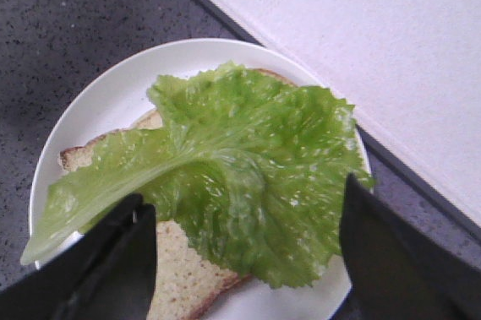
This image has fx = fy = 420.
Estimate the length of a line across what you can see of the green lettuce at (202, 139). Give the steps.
Actual span ≈ 10.0 cm
Endpoints: (193, 246), (209, 71)
Span in the image = √((209 − 193)² + (246 − 71)²) = 176 px
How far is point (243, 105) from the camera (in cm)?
23.2
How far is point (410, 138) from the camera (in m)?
0.253
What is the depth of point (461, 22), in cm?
28.7
